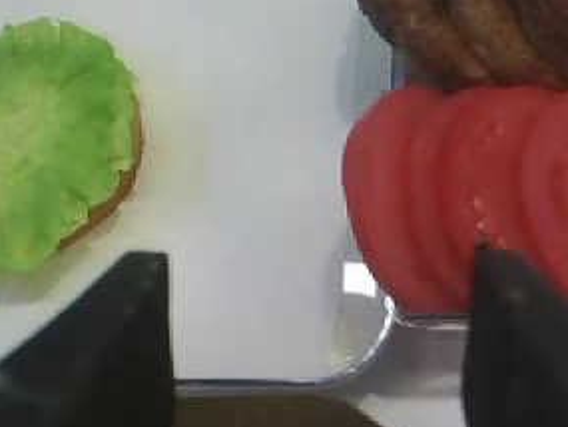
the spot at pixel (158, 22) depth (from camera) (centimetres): 44
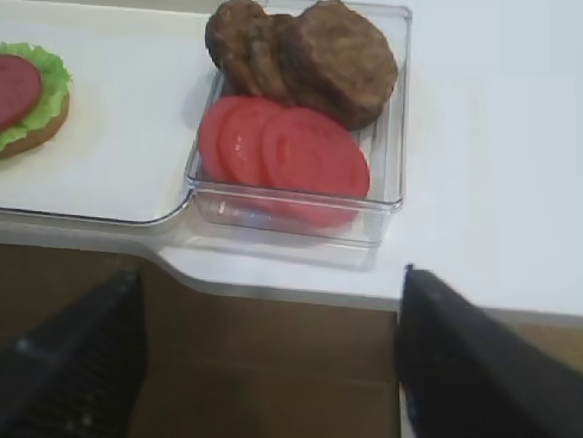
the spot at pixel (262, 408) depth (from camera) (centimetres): 115
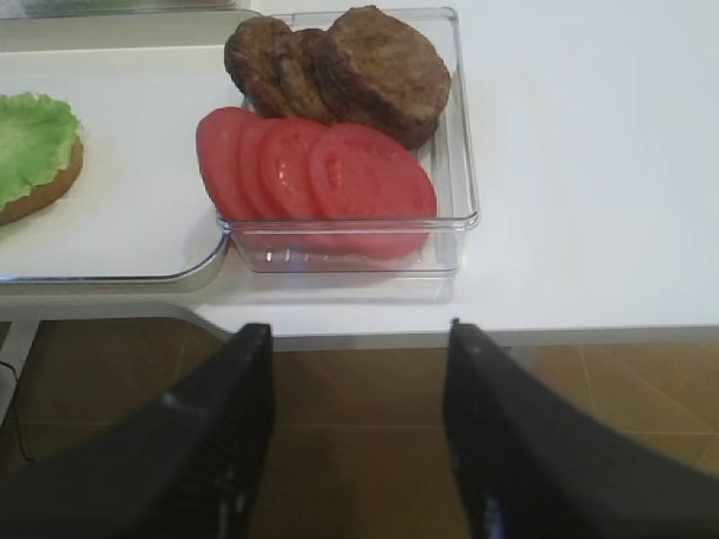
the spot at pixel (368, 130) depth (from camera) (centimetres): 34
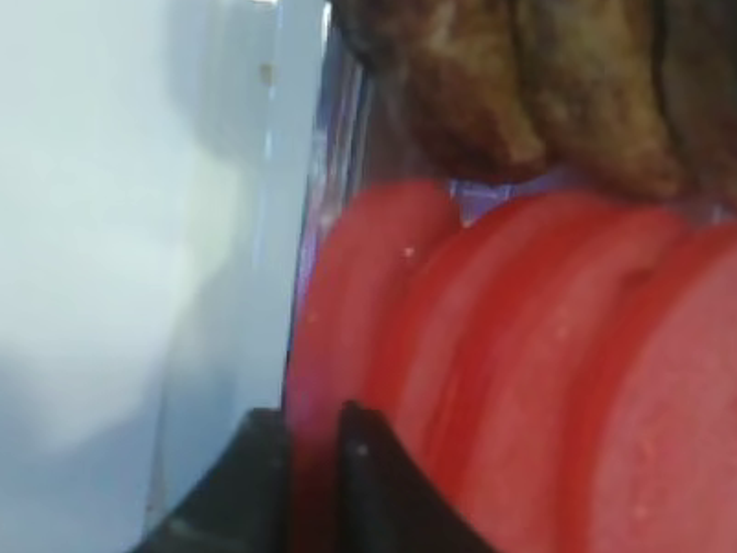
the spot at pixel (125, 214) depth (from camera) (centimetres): 17
